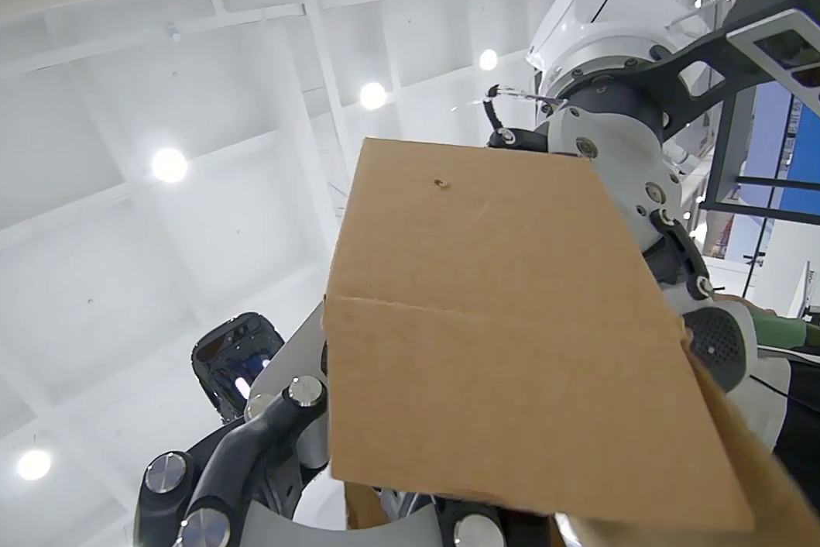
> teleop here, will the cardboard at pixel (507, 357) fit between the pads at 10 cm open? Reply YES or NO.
YES
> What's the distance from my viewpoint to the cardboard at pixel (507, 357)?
0.069 m
